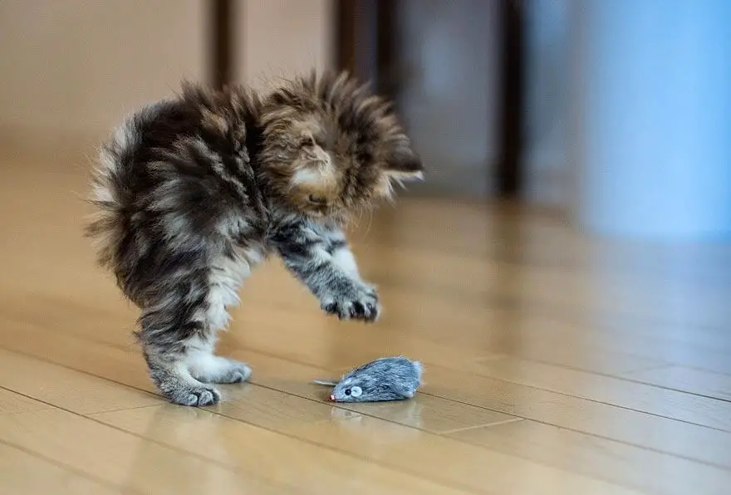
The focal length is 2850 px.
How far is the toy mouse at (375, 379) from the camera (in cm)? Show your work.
Opposite edges: (313, 381), (422, 374)
True size ≈ 5.8 cm
Size in pixels = sqrt((422 - 313)^2 + (381 - 374)^2) = 109 px
Distance from the camera = focal length * true size / size in pixels = 2850 * 5.8 / 109 = 151.7 cm
